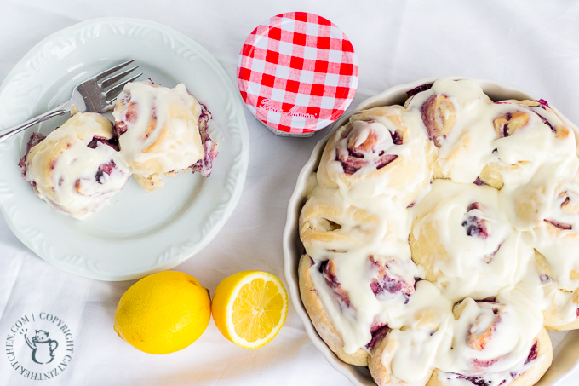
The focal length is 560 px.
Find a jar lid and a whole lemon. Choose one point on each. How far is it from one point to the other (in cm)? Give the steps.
Jar lid: pixel (297, 73), depth ≈ 38.4 cm
Whole lemon: pixel (163, 313), depth ≈ 40.4 cm
Gap in the image plane ≈ 19.4 cm
Depth gap = 40.4 - 38.4 = 2.0 cm
Distance = √(gap in the image plane² + depth gap²) = √(19.4² + 2.0²) = 19.5 cm
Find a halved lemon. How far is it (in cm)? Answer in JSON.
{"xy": [249, 308], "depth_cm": 41.7}
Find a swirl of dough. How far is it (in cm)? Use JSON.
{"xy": [467, 241], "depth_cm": 36.3}
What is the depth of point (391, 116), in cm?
37.7
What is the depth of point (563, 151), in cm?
36.4
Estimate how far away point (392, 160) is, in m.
0.363
